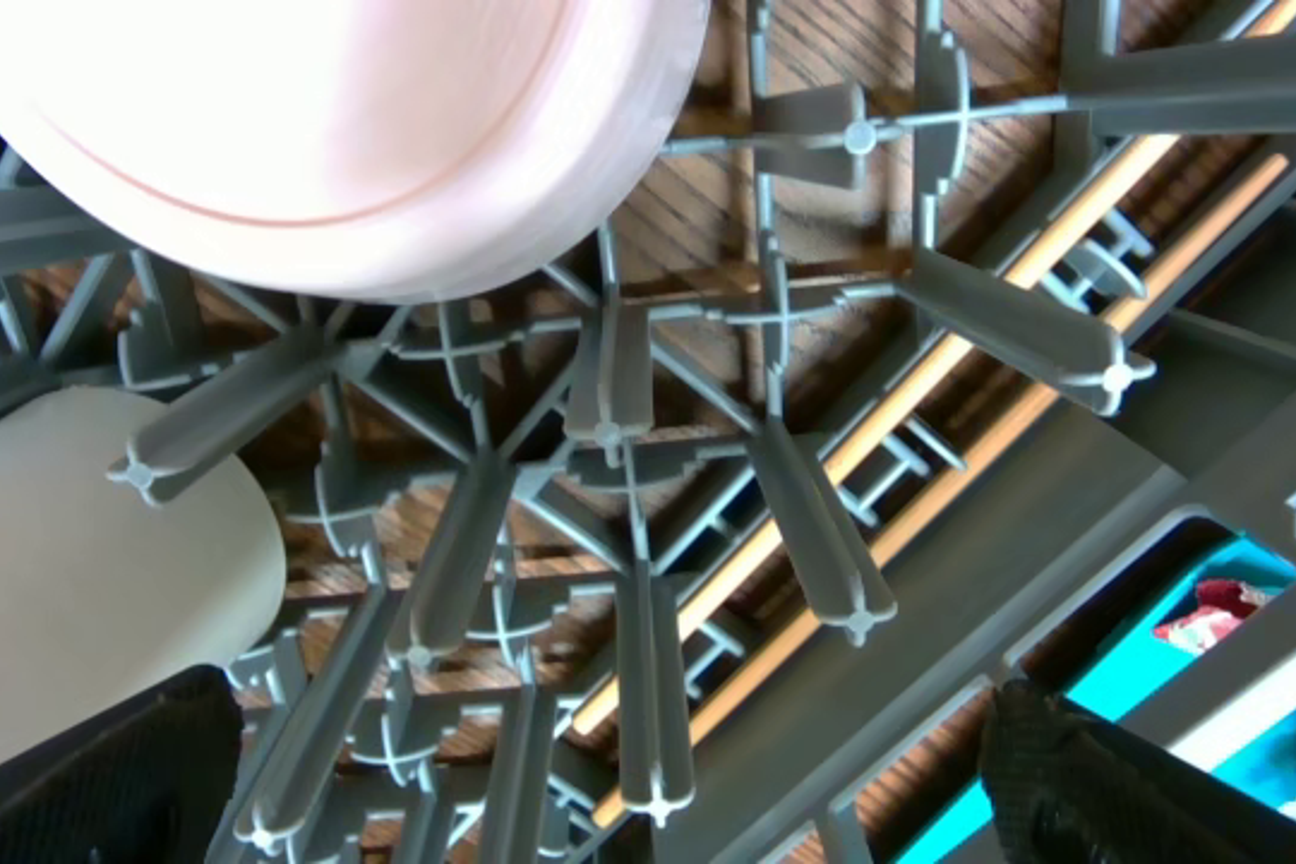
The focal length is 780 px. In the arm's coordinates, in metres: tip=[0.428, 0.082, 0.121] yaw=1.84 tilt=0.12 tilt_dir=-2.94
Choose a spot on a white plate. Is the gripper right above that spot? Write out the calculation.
White plate: at (354, 147)
Going straight down, the gripper lands at: (608, 444)
Error right in the picture ≈ -0.034 m
Error up in the picture ≈ 0.065 m
Picture right, in the arm's axes = (cos(yaw), sin(yaw)) = (cos(1.84), sin(1.84)) = (-0.266, 0.964)
Picture up, in the arm's axes = (-sin(yaw), cos(yaw)) = (-0.964, -0.266)
Move = error right × picture right + error up × picture up = -0.034 × (-0.266, 0.964) + 0.065 × (-0.964, -0.266) = (-0.054, -0.050) m
Goal = tip + move = (0.428, 0.082) + (-0.054, -0.050) = (0.374, 0.032) m
Distance to move = √((-0.054)² + (-0.050)²) = 0.074 m
Lined up (within 0.02 m)? 0.074 ≥ 0.02, so no
